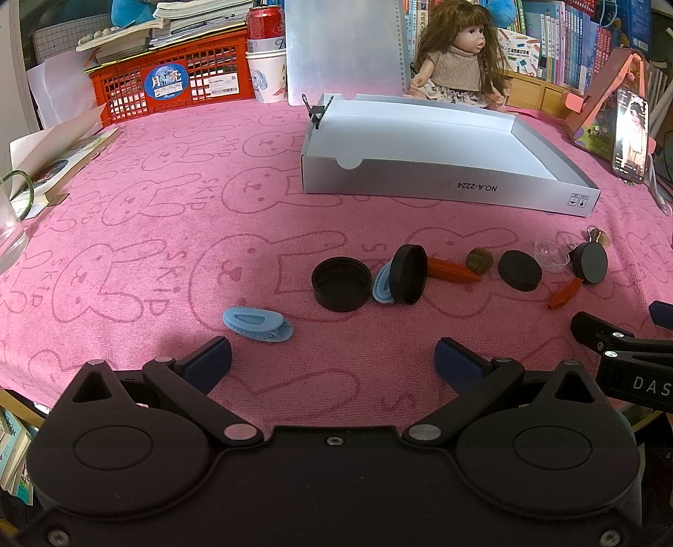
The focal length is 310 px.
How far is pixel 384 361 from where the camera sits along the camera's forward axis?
156mm

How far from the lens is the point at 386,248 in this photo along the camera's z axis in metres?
0.215

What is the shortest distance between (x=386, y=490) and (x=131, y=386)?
8.1 centimetres

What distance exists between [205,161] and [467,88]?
1.566 ft

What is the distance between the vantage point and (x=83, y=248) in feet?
0.711

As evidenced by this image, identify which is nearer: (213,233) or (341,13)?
(213,233)

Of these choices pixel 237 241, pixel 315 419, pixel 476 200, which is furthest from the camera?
pixel 476 200

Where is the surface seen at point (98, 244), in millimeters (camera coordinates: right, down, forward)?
(-209, -18, 220)

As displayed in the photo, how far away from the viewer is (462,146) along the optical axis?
35.2 cm

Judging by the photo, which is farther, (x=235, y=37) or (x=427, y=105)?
(x=235, y=37)

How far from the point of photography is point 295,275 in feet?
0.644

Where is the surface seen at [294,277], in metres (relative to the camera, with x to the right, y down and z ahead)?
(-0.025, 0.008, 0.195)

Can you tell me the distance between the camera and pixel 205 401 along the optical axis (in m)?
0.070

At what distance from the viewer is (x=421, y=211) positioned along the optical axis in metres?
0.248

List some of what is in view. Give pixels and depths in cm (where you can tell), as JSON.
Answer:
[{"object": "red crate", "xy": [168, 75], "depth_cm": 49.1}, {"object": "open black cap", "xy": [340, 290], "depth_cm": 17.8}, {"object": "blue clip", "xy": [256, 324], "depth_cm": 16.1}, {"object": "empty grey box", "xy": [442, 185], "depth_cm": 24.8}, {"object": "can", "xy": [264, 25], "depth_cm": 39.8}, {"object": "glass", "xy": [10, 227]}]

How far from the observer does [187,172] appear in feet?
0.997

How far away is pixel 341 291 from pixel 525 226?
0.183m

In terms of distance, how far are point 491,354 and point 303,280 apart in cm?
12.1
